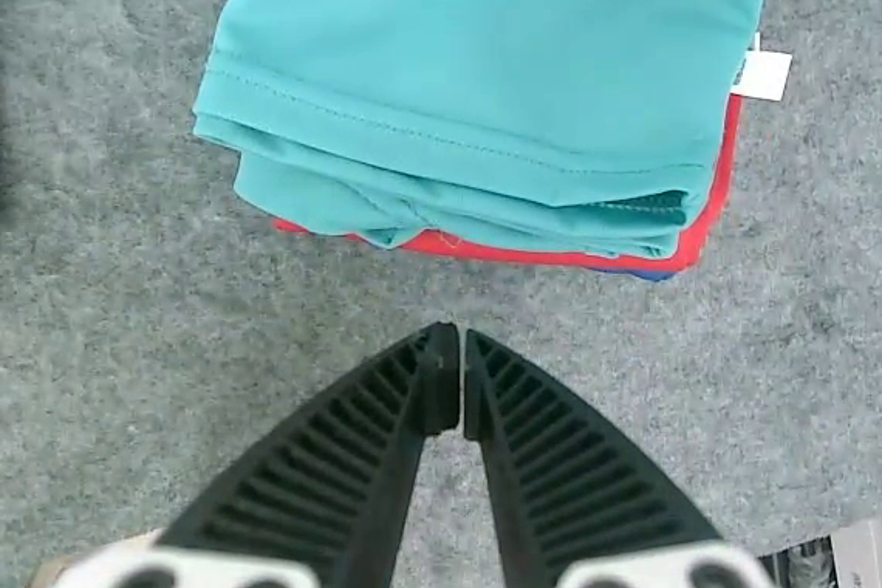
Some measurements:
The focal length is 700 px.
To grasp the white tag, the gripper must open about 1.2 cm.
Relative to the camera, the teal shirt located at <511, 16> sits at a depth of 19.1 cm.
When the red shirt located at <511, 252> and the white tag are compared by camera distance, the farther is the red shirt.
